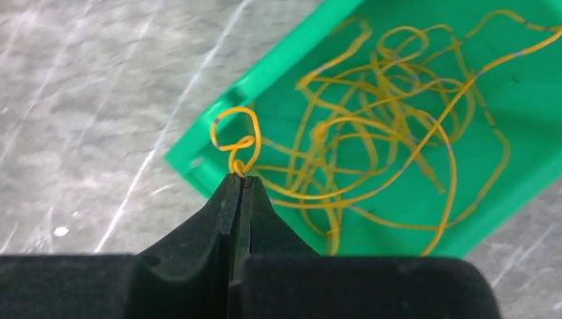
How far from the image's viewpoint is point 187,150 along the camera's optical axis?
0.586 ft

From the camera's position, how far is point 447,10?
21.9 cm

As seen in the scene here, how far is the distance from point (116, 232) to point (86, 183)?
3.6cm

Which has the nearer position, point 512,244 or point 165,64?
point 165,64

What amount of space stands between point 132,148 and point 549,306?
28.5cm

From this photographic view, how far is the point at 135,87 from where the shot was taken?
238 mm

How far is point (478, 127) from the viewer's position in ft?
0.75

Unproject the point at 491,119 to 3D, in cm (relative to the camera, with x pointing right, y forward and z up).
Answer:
(11.1, 22.3, 2.1)

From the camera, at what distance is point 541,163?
0.18 meters

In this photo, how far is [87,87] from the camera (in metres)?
0.24

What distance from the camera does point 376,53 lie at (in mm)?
233

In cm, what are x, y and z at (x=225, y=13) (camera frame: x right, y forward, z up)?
(-3.2, 23.0, 8.3)

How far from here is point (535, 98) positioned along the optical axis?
0.674 feet

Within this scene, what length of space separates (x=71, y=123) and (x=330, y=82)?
0.16 meters

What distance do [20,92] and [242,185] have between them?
0.606 ft

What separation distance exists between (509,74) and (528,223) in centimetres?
10.5

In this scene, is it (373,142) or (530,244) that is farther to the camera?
(530,244)

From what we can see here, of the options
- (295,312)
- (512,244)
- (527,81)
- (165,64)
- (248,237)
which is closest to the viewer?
(295,312)

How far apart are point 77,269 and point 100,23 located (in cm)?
23.1

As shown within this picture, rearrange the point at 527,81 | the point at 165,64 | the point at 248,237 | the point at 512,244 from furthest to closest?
the point at 512,244 > the point at 165,64 > the point at 527,81 > the point at 248,237

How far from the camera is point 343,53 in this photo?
232 millimetres

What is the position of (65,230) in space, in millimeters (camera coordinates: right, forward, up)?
(-137, 258, -45)
